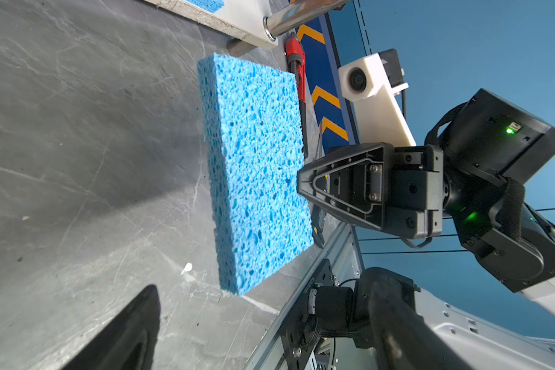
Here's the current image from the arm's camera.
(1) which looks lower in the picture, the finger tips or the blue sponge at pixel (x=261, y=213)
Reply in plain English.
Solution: The finger tips are lower in the picture.
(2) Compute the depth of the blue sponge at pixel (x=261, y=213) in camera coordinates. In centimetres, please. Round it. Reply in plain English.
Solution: Measured from the camera, the blue sponge at pixel (x=261, y=213) is 16 cm away.
